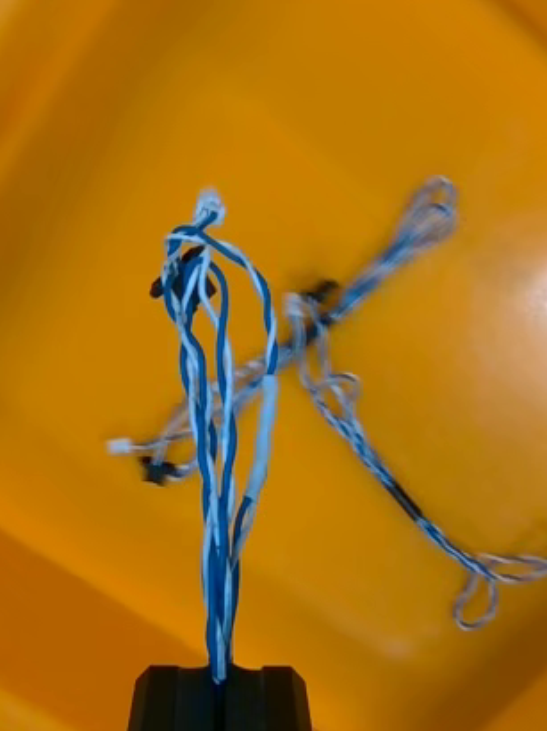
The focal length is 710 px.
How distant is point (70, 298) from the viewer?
251mm

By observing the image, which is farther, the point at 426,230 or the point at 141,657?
the point at 141,657

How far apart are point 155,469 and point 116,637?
73 millimetres

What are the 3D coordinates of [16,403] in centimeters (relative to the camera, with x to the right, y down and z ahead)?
(-9.8, 1.5, 26.3)

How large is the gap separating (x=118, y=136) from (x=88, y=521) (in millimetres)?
150

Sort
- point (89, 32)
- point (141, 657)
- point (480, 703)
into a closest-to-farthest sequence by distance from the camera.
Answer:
1. point (89, 32)
2. point (141, 657)
3. point (480, 703)

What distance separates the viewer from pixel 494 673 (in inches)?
12.39

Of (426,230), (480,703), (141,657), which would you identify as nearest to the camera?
(426,230)

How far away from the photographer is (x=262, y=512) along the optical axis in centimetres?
28.2

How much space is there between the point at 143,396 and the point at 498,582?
165mm

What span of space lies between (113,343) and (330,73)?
12.1 cm

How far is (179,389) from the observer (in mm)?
264

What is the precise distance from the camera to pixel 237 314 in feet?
0.840

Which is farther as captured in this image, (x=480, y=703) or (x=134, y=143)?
(x=480, y=703)

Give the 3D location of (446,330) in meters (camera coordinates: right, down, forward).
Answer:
(0.063, -0.013, 0.261)

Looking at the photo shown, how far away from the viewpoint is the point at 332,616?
0.300 metres

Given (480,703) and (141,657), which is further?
(480,703)

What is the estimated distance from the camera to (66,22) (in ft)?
0.693

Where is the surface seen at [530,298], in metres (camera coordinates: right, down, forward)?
(0.092, -0.024, 0.259)

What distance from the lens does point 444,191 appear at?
245 mm

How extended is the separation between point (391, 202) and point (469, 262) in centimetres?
3.6

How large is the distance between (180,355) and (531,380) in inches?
5.16

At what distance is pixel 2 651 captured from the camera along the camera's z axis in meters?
0.240
